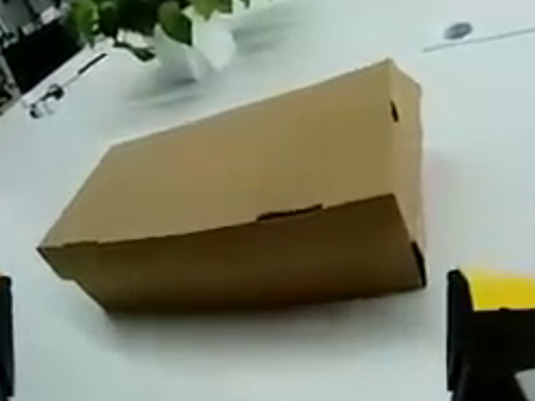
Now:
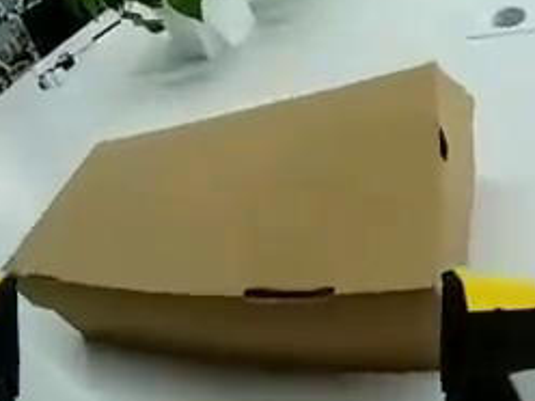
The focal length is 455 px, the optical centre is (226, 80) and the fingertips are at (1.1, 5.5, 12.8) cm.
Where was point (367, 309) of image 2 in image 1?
[352, 228]
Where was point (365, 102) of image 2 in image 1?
[336, 91]
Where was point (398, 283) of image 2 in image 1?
[369, 196]
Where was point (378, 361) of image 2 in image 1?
[364, 285]
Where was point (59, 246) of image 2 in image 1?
[91, 220]
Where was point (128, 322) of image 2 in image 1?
[153, 276]
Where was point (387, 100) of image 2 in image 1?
[352, 88]
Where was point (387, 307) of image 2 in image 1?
[364, 218]
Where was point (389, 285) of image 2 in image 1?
[363, 198]
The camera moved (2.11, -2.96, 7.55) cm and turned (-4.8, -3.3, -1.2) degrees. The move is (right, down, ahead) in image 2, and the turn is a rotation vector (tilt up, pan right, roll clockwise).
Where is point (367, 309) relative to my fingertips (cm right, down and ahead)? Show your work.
Same point in image 1: (352, 228)
Lens distortion: too large to triangulate
Depth ≈ 15.2 cm
Right of the camera ≈ 5.4 cm
Down from the camera ≈ 8.8 cm
From the fingertips = (right, down, depth) − fingertips = (5.4, 8.8, 15.2) − (1.1, 5.5, 12.8) = (4.3, 3.3, 2.4) cm
Would closing now pinch that exact spot? no
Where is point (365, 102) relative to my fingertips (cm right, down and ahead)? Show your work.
Same point in image 1: (336, 91)
Lens distortion: small
Without the rotation = (336, 91) rotated by (4.8, 3.3, 1.2) degrees = (364, 55)
Parallax in y = 55 − 102 = -47 px
Pixels from centre = 55 − 80 = -25 px
Depth = (focal length × move down − pixels from centre × move ahead) / parallax = (455 × (-2.96) − (-25) × 7.55) / (-47) = (-1346.8 − (-188.75)) / (-47) = -1158.05 / (-47) = 24.6 cm
Right of the camera ≈ 7.8 cm
Down from the camera ≈ 1.2 cm
From the fingertips = (right, down, depth) − fingertips = (7.8, 1.2, 24.6) − (1.1, 5.5, 12.8) = (6.7, -4.3, 11.8) cm
Would closing now pinch that exact spot? no
